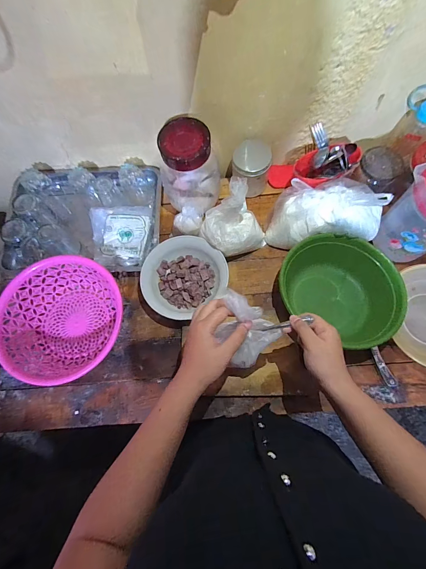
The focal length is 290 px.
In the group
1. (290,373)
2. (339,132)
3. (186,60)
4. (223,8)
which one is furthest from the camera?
(339,132)

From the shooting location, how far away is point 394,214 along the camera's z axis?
605 mm

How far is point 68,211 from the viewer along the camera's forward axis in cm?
78.9

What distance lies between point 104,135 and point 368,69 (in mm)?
547

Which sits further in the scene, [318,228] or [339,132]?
[339,132]

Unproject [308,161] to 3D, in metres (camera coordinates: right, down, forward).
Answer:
(0.219, -0.280, 0.670)

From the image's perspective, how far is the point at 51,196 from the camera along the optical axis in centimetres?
72.7

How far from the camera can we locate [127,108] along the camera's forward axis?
596 mm

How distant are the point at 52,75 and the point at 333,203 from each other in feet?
1.888

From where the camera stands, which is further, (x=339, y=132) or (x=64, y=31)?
(x=339, y=132)

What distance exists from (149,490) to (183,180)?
2.098ft

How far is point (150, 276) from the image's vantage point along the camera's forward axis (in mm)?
642

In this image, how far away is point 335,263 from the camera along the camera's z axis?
0.920 metres

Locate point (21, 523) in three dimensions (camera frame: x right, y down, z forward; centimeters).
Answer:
(-77.5, 96.6, 115.4)

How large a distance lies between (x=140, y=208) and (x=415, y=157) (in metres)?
0.611

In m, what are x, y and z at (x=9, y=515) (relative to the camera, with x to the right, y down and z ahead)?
(-0.817, 0.926, 1.143)

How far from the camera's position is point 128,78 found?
0.536 meters

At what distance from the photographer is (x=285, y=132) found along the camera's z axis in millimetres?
664

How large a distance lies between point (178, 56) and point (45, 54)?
8.94 inches

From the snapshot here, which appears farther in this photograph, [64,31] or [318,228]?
[318,228]

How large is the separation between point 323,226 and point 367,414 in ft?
1.207

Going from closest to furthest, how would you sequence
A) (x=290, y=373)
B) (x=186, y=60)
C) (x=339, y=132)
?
1. (x=186, y=60)
2. (x=290, y=373)
3. (x=339, y=132)

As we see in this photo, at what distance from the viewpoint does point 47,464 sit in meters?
1.233
